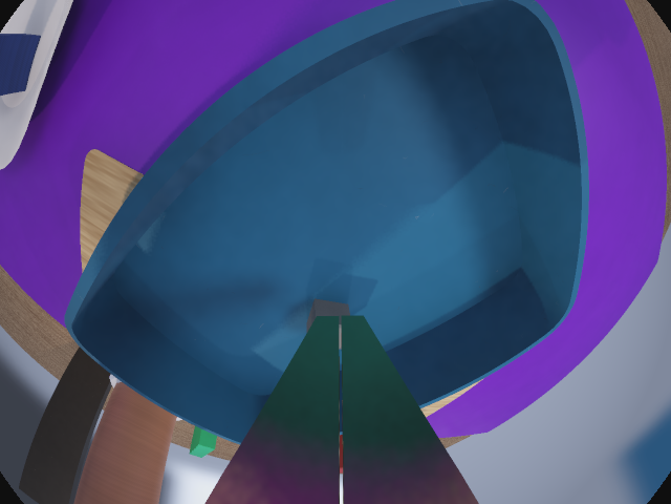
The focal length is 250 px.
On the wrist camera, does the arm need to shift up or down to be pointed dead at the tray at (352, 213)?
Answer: Up in the wrist-cam view.
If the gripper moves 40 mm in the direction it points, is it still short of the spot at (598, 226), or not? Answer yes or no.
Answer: Yes
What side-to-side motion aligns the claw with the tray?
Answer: About 5 mm right, I think.
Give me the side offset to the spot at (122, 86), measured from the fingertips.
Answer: For the spot at (122, 86): 99 mm left.
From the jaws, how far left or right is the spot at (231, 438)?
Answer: Approximately 78 mm left.
